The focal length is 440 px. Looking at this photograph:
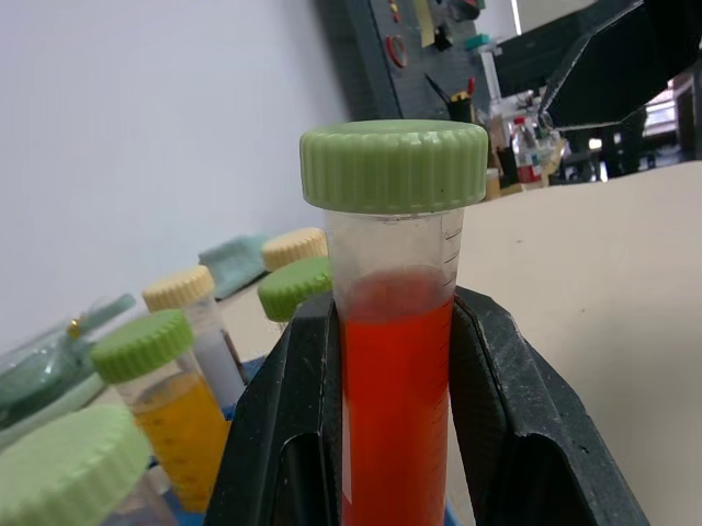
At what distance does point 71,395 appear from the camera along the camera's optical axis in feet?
1.29

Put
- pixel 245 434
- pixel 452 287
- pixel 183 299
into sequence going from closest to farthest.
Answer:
pixel 245 434
pixel 452 287
pixel 183 299

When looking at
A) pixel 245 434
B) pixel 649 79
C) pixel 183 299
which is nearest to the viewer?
pixel 245 434

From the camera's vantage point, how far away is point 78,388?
40.8cm

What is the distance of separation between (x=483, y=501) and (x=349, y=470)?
0.04 m

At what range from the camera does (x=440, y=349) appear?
8.3cm

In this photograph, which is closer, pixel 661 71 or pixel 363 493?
pixel 363 493

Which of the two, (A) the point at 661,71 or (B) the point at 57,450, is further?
(A) the point at 661,71

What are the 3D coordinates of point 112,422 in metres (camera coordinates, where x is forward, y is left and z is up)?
(0.102, 0.056, -0.036)

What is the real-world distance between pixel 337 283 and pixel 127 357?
0.349 ft

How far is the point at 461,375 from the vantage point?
0.08 meters

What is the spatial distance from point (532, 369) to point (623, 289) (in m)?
0.29

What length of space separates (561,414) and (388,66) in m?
1.18

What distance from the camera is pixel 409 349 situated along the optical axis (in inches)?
3.17

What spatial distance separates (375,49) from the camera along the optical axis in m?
1.08

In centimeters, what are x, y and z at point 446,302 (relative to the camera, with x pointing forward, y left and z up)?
(8.1, -1.8, -0.6)

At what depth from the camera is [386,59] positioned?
43.04 inches

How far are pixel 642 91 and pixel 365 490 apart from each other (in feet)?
0.50

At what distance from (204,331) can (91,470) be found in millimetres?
138

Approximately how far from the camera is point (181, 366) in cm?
15.7

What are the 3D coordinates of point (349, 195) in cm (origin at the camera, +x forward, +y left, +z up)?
(7.0, 0.0, 1.2)

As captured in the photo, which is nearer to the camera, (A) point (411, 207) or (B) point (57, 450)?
(A) point (411, 207)

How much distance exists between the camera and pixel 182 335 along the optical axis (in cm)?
15.8
